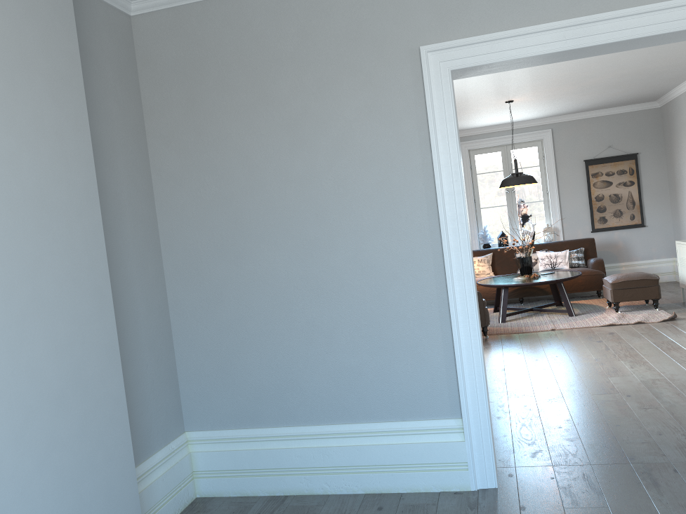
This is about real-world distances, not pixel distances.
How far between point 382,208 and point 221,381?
129 cm

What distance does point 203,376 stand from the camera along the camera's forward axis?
3424mm

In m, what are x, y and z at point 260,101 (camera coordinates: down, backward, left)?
(-0.81, -3.25, 0.43)

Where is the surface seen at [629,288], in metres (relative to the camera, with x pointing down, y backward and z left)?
(0.37, -7.19, -3.32)

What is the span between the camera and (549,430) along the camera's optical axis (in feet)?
12.5

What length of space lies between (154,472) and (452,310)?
1676mm

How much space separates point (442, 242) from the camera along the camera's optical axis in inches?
120

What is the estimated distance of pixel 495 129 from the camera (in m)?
9.90

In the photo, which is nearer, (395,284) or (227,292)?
(395,284)

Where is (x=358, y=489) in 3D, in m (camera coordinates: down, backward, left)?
(1.20, -3.22, -0.08)

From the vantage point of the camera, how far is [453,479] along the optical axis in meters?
3.11

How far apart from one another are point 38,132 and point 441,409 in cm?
219

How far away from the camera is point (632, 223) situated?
31.2 ft

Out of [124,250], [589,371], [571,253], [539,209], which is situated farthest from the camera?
[539,209]

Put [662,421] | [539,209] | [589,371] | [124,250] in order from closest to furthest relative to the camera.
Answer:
[124,250], [662,421], [589,371], [539,209]

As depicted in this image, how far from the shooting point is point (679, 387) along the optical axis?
431cm

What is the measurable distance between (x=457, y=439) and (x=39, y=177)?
7.27 ft

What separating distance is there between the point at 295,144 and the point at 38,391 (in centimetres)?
173

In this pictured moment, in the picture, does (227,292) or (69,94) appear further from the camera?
(227,292)

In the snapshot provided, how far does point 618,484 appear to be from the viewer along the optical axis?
9.71 feet

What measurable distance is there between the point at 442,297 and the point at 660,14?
162 cm

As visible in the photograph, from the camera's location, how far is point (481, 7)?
2.96 meters

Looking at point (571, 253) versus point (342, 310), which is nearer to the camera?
point (342, 310)
